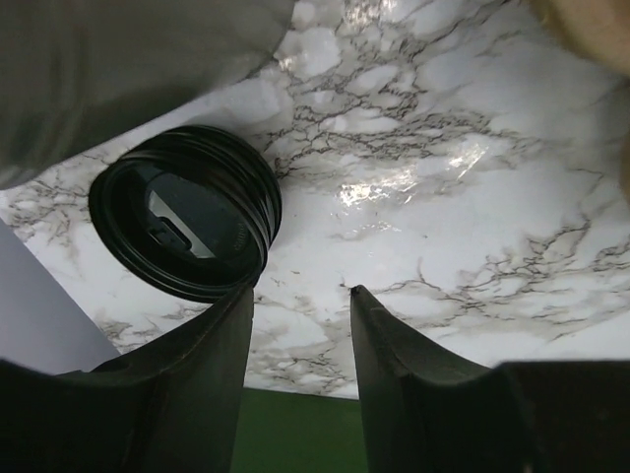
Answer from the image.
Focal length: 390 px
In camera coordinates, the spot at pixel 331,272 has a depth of 0.262 metres.
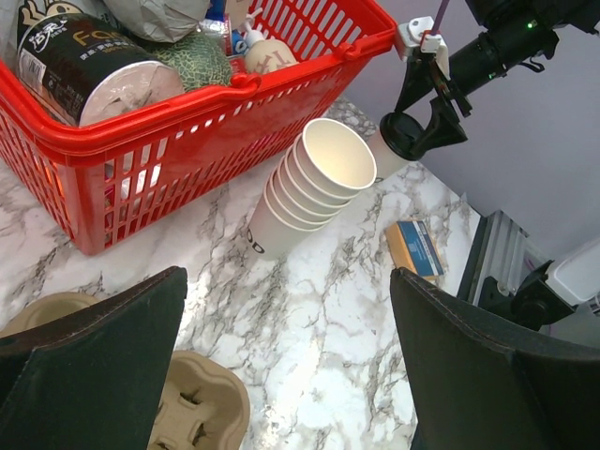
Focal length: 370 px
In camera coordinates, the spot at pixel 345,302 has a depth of 0.526 metres.
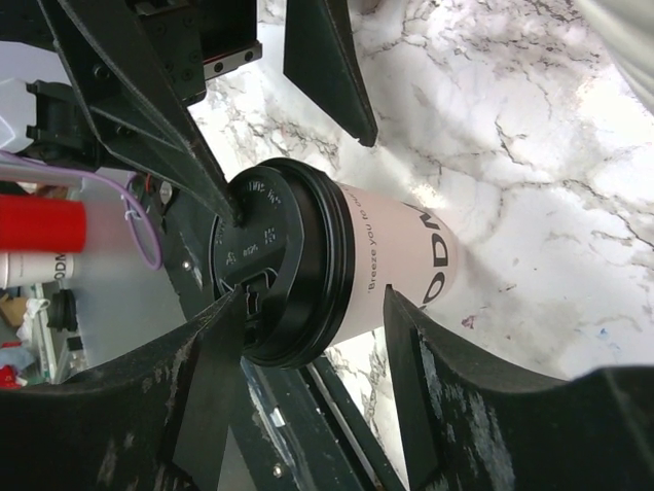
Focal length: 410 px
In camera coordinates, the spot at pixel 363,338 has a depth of 0.280 metres.
